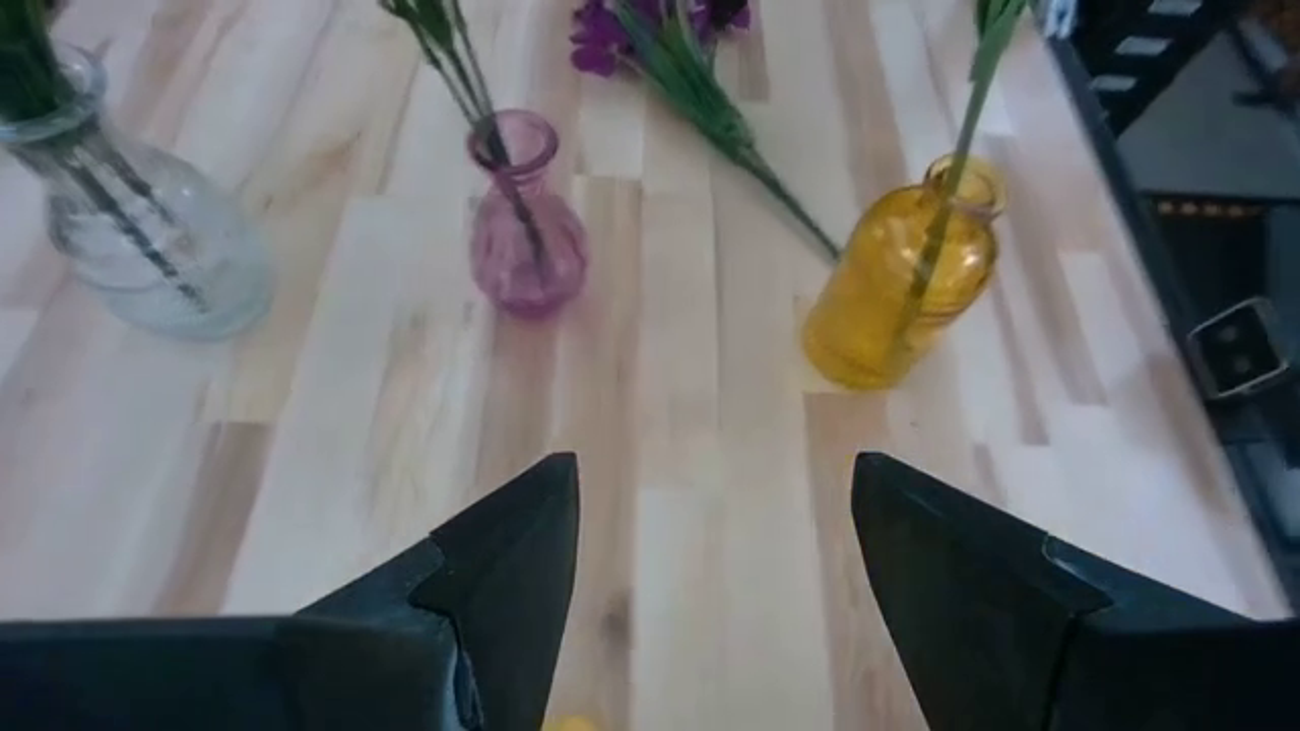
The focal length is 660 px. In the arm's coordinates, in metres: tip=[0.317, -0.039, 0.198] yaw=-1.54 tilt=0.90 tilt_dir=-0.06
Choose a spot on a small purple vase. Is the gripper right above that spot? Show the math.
Small purple vase: pixel (531, 236)
Where the gripper would land: (628, 661)
Offset right in the picture ≈ -0.055 m
Offset up in the picture ≈ 0.176 m
Picture right, in the arm's axes = (cos(yaw), sin(yaw)) = (cos(-1.54), sin(-1.54)) = (0.031, -1.000)
Picture up, in the arm's axes = (-sin(yaw), cos(yaw)) = (1.000, 0.031)
Move = offset right * picture right + offset up * picture up = -0.055 * (0.031, -1.000) + 0.176 * (1.000, 0.031) = (0.174, 0.060) m
Target = tip + move = (0.317, -0.039) + (0.174, 0.060) = (0.491, 0.021) m
Distance to move = sqrt(0.174^2 + 0.060^2) = 0.184 m
Lined up (within 0.02 m)? 0.184 >= 0.02, so no
